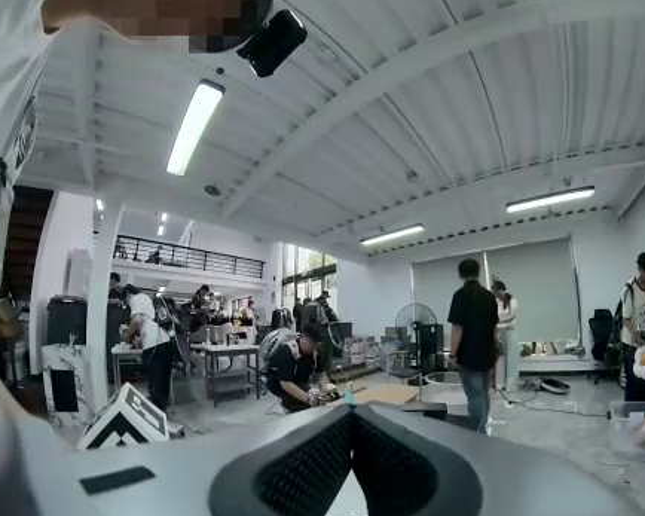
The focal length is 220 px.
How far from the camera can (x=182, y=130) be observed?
1.595 meters

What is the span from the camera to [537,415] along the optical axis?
1.308 metres

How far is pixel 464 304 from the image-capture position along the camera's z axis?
1.475m

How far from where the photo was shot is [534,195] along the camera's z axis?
8.004 ft

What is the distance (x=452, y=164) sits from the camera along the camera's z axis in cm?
228.0

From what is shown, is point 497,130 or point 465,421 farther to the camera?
point 497,130

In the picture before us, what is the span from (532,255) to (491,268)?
0.843m

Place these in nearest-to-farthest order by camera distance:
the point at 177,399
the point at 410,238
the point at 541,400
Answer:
the point at 541,400
the point at 177,399
the point at 410,238

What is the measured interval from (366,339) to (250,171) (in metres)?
4.021

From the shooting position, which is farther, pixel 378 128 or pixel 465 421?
pixel 378 128

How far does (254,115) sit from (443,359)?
4.697 meters

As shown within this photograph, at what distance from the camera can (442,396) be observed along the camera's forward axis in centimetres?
210.6

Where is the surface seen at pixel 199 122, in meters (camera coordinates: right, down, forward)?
(-0.939, -1.043, 1.557)

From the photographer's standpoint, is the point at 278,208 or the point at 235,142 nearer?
the point at 235,142

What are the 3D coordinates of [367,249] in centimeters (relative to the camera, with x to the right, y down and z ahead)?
(104.4, -22.3, 516.5)

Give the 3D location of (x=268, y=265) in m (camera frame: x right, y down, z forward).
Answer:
(-1.330, 0.165, 5.528)

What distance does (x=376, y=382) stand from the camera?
341.9 cm

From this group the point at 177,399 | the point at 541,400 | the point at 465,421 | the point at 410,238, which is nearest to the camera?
the point at 465,421

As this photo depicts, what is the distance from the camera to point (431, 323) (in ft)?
11.256

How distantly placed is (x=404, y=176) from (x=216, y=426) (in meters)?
3.603

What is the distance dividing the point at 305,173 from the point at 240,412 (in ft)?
9.864

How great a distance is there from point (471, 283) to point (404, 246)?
3.478 meters

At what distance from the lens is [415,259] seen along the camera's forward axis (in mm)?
4723
